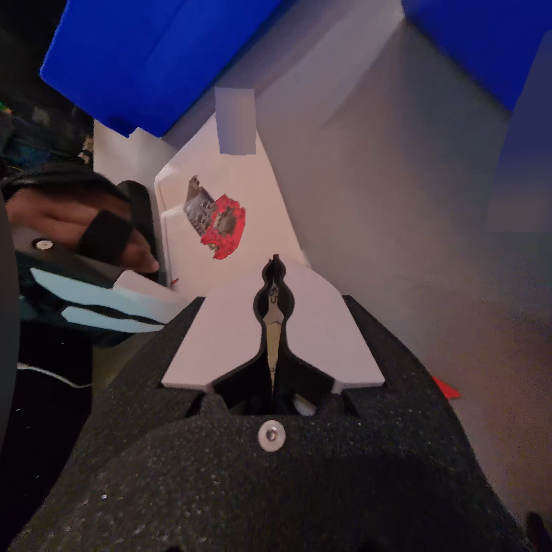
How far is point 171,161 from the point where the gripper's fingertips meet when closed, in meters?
0.194

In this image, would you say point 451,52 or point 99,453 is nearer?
point 99,453

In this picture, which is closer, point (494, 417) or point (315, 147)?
point (494, 417)

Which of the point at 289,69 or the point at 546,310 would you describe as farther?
the point at 289,69

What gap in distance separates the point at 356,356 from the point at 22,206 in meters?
0.194

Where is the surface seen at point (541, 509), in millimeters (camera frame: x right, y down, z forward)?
(88, 77, 77)

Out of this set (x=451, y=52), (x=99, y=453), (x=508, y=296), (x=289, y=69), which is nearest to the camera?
(x=99, y=453)

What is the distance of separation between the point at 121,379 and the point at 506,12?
6.39 inches

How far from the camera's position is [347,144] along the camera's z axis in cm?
14.1

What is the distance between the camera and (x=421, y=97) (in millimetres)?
122

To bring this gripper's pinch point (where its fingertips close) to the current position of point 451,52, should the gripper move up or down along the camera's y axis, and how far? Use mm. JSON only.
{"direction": "up", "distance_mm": 99}

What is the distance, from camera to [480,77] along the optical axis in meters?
0.104

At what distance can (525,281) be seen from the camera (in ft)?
0.292

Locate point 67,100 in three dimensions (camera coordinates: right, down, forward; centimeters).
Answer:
(-65.6, -55.2, 72.9)

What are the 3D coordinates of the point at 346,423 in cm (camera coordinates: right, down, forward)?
(1.6, 3.3, 5.2)

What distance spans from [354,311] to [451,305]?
4.8cm

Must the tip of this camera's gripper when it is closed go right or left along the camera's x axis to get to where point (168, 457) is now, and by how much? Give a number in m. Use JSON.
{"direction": "left", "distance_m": 0.020}

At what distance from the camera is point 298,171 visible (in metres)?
0.157

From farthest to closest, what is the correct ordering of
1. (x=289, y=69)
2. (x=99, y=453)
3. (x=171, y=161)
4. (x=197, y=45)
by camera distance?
(x=171, y=161), (x=197, y=45), (x=289, y=69), (x=99, y=453)

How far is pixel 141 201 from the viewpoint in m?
0.255

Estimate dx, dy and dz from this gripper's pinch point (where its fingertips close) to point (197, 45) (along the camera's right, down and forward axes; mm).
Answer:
(-67, -191, 58)

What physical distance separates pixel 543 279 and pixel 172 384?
0.134 meters

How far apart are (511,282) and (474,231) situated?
2.5 cm

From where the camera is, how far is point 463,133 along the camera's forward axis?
0.358 feet

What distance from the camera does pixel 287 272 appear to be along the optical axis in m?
0.110

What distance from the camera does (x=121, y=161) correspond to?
1.094 feet

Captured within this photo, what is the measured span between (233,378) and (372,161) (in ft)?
0.434
